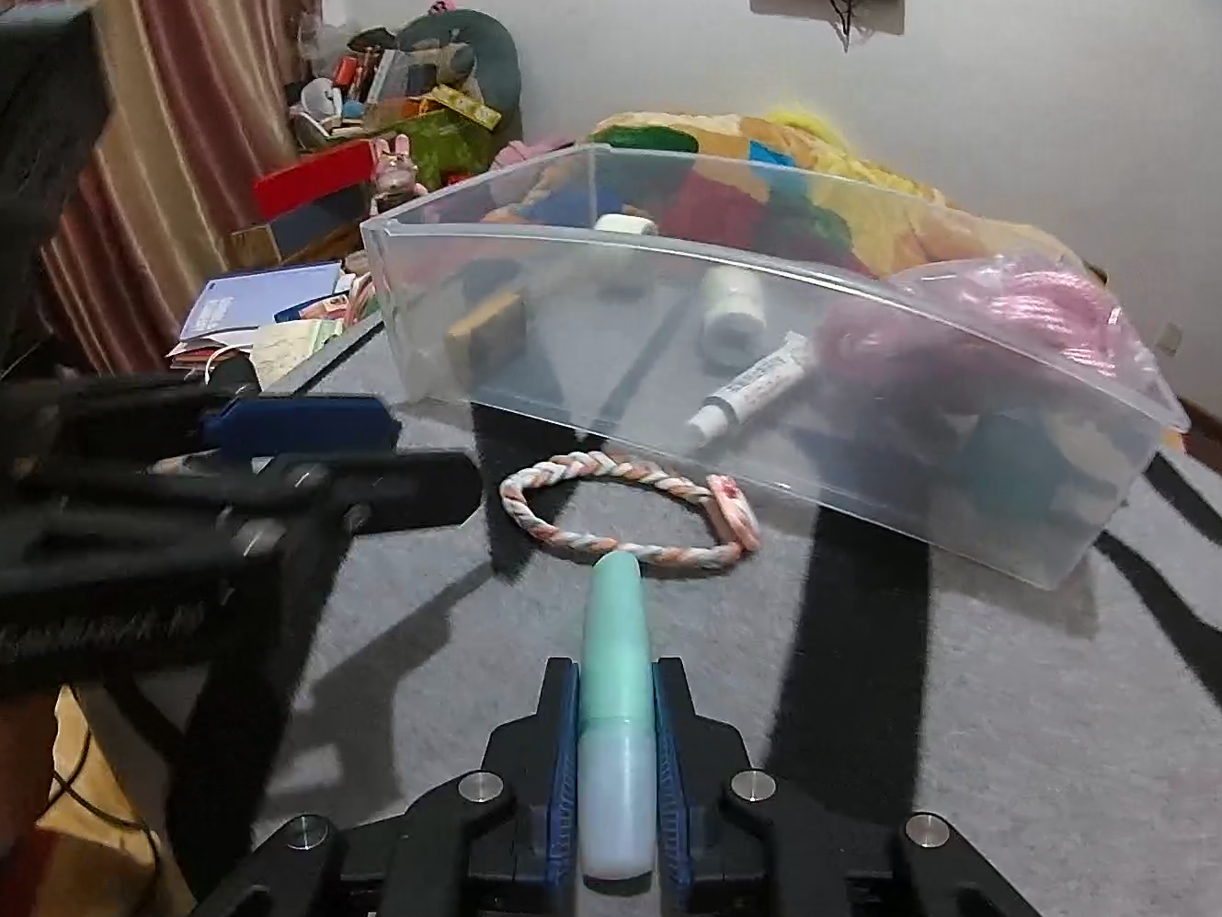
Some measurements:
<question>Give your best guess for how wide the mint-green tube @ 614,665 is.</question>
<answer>roughly 1.4 cm</answer>
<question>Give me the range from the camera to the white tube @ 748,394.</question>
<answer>roughly 14.9 cm</answer>
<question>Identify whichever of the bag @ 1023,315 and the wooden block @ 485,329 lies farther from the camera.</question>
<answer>the wooden block</answer>
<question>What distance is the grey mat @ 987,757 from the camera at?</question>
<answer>roughly 10.6 cm</answer>
